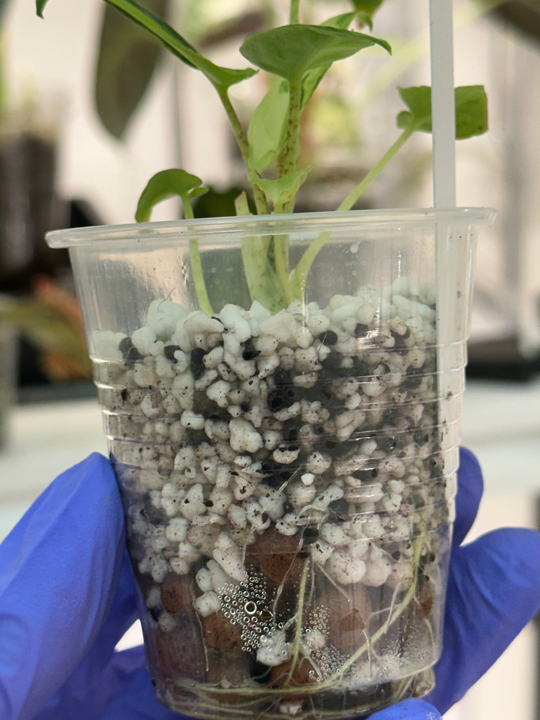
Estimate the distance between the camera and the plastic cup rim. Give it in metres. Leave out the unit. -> 0.164
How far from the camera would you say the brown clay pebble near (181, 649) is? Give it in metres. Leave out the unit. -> 0.179
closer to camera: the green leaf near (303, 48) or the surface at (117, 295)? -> green leaf near (303, 48)
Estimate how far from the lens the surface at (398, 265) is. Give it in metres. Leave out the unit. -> 0.174
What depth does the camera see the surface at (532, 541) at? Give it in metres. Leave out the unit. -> 0.211
